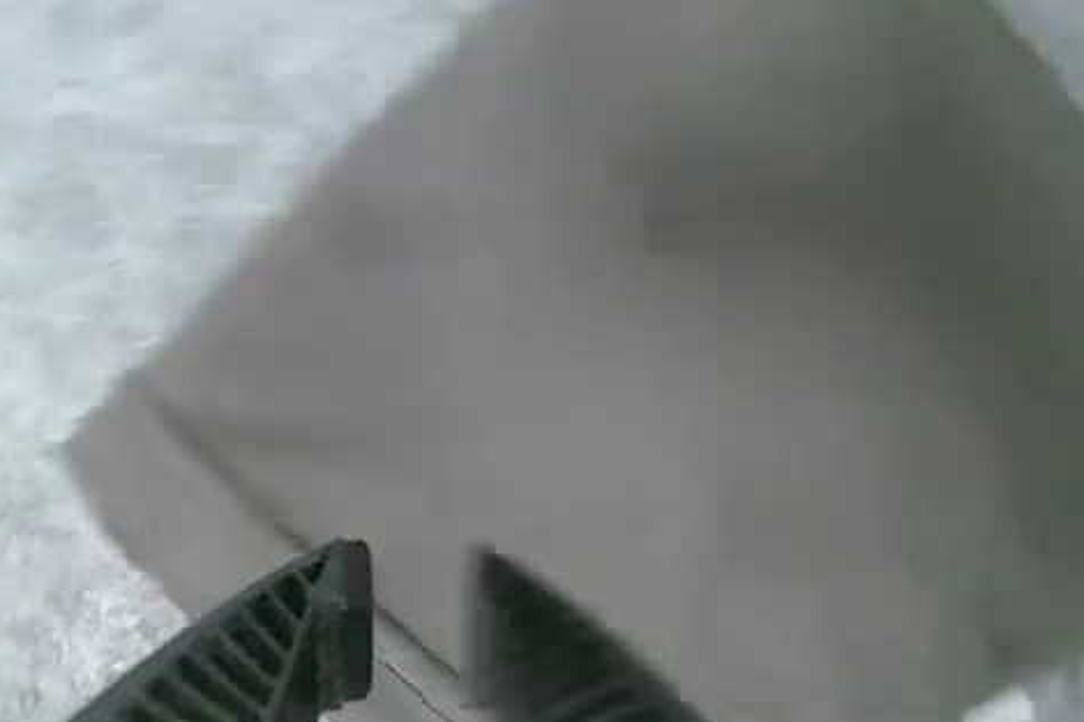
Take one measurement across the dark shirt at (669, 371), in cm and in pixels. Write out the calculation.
Real size ≈ 16.8 cm
Edge pixels: (393, 104), (1000, 691)
Size in pixels = √((1000 − 393)² + (691 − 104)²) = 844 px
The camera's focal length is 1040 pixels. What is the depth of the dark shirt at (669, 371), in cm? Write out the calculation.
Distance = focal length × real size ÷ size in pixels = 1040 × 16.8 ÷ 844 = 20.7 cm
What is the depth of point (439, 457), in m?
0.21
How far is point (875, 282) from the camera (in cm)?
20.0
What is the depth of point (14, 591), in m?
0.23
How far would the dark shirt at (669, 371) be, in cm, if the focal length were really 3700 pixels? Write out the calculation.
Distance = focal length × real size ÷ size in pixels = 3700 × 16.8 ÷ 844 = 73.6 cm
